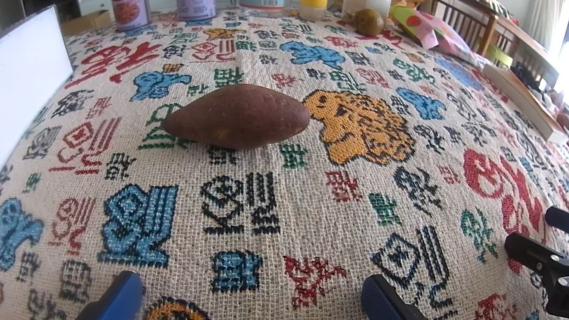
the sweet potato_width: 38 mm
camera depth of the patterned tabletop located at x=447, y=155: 167 mm
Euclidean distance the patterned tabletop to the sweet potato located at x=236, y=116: 167 mm
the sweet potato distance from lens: 139 mm
